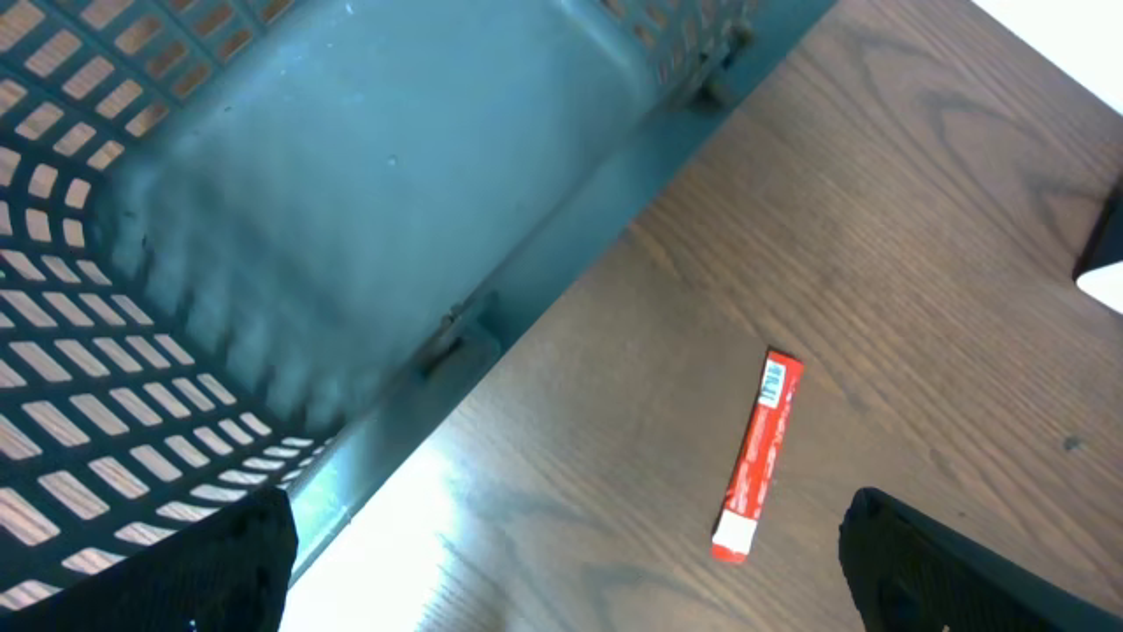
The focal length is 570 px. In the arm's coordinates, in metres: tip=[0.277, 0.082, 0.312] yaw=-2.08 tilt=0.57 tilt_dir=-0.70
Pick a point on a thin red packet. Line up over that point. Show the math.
Thin red packet: at (746, 492)
Spot straight below the gripper: (510, 409)
Error right in the image ≈ 0.177 m
Error up in the image ≈ -0.061 m
Image right, in the arm's axes = (cos(yaw), sin(yaw)) = (cos(-2.08), sin(-2.08)) = (-0.487, -0.873)
Image up, in the arm's axes = (-sin(yaw), cos(yaw)) = (0.873, -0.487)
Move = error right * image right + error up * image up = 0.177 * (-0.487, -0.873) + (-0.061) * (0.873, -0.487) = (-0.139, -0.125) m
Goal = tip + move = (0.277, 0.082) + (-0.139, -0.125) = (0.138, -0.043) m
Distance to move = sqrt((-0.139)^2 + (-0.125)^2) = 0.187 m
Lined up before moving (within 0.02 m)? 0.187 >= 0.02, so no
